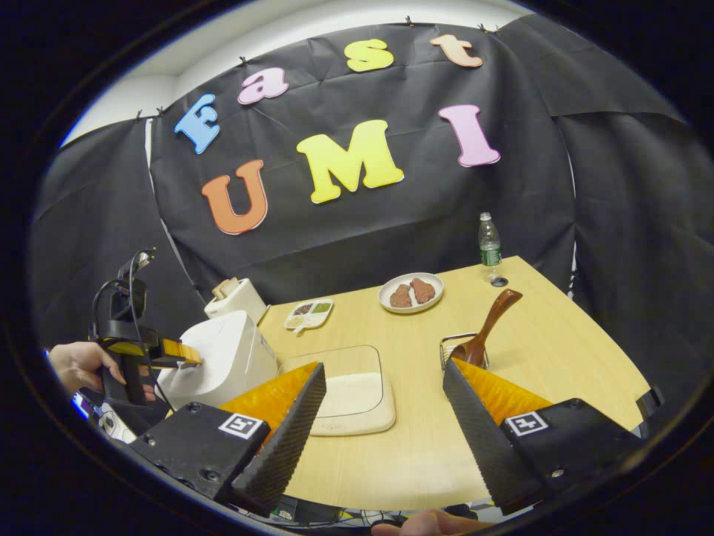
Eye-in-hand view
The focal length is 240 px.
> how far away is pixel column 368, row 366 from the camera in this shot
It's about 47.0 centimetres away.
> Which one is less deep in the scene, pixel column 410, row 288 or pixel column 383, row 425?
Pixel column 383, row 425 is nearer.
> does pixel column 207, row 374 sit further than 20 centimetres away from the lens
Yes.
